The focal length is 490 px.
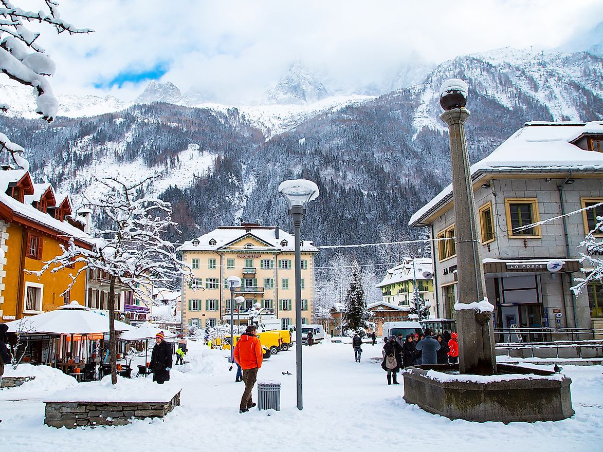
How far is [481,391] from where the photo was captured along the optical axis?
7.92m

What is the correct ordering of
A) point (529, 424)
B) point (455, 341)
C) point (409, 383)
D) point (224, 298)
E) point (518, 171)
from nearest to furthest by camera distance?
point (529, 424), point (409, 383), point (455, 341), point (518, 171), point (224, 298)

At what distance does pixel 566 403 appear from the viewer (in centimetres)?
811

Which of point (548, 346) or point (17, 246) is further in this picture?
point (17, 246)

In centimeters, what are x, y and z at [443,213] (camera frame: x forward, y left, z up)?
(2743, -779, 66)

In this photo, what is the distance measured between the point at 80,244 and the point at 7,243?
7290 mm

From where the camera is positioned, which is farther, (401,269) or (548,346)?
(401,269)

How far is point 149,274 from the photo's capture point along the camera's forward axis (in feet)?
52.8

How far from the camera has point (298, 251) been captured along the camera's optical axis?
396 inches

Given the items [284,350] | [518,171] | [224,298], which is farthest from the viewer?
[224,298]

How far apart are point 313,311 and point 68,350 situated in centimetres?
4294

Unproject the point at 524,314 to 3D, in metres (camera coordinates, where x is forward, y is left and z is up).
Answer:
(22.21, -9.88, -3.91)

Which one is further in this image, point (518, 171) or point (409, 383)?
point (518, 171)

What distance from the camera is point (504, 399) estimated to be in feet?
26.0

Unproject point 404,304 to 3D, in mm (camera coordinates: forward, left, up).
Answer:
(71413, -14800, -11331)

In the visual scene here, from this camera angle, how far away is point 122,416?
26.9 feet

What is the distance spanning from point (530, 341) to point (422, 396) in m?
14.4

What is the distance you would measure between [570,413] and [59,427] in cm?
833

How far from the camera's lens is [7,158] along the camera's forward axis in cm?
545

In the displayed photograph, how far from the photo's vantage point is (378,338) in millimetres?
57071

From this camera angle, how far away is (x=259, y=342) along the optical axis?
10127 mm

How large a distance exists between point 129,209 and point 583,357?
58.5 ft

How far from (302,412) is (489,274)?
48.1 ft
